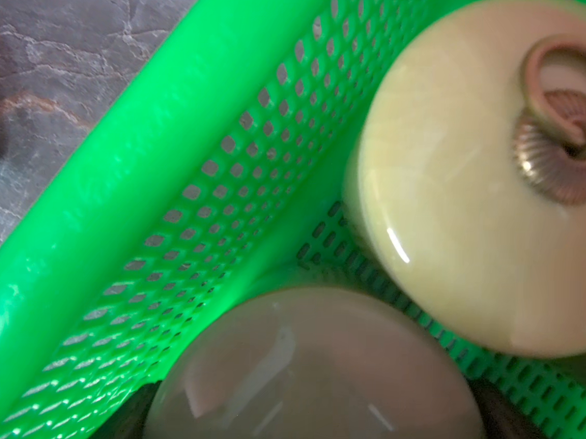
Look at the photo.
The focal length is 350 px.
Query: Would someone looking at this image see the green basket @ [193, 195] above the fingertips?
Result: Yes.
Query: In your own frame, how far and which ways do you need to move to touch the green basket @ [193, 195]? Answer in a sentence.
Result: Getting the fingertips onto the green basket requires moving 0.03 m left, 0.05 m up and 0.03 m forward.
